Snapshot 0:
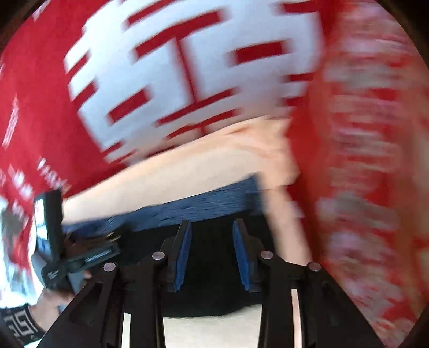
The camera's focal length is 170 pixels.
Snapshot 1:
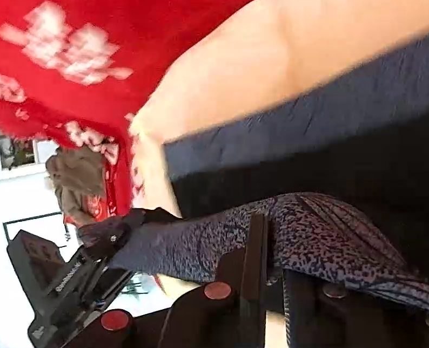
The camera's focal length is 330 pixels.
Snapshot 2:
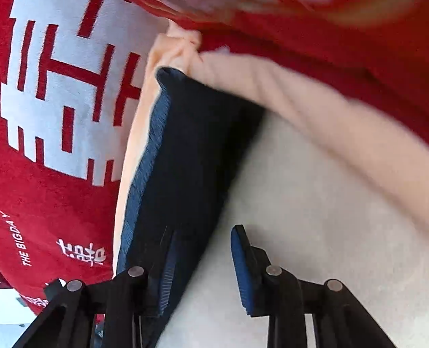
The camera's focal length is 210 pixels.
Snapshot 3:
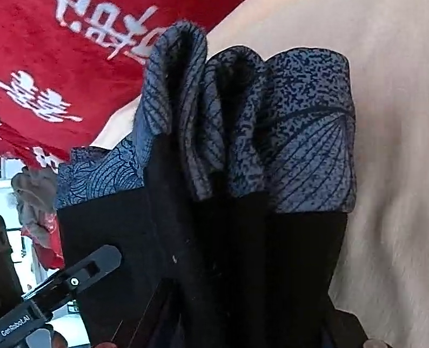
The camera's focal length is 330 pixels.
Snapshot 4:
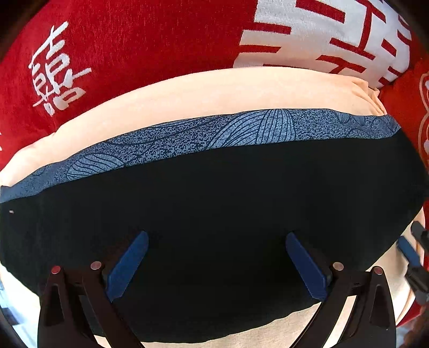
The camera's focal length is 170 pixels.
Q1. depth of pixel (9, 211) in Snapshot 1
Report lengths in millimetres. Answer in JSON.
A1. {"answer_mm": 3214}

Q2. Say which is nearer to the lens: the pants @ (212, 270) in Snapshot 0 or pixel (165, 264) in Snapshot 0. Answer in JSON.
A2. {"answer": "pixel (165, 264) in Snapshot 0"}

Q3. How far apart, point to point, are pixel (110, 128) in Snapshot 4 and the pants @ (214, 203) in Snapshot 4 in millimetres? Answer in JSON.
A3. {"answer_mm": 121}

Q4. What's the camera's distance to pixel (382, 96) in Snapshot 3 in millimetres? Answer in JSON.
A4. {"answer_mm": 117}

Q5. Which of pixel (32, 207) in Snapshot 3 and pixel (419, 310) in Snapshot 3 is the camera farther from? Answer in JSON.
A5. {"answer": "pixel (32, 207) in Snapshot 3"}

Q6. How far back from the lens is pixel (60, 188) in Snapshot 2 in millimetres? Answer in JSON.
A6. {"answer_mm": 290}

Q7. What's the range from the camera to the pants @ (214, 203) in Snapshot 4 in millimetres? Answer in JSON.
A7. {"answer_mm": 114}

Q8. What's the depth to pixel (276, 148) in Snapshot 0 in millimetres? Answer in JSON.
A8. {"answer_mm": 211}

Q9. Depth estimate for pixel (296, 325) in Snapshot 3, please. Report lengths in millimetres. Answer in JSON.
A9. {"answer_mm": 90}

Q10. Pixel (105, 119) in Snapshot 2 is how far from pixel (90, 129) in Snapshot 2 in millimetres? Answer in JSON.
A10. {"answer_mm": 28}

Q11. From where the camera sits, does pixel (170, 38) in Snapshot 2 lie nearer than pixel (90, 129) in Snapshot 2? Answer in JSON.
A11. {"answer": true}

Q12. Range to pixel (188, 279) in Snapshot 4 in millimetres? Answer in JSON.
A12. {"answer_mm": 103}

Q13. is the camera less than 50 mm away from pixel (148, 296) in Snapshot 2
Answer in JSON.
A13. {"answer": false}

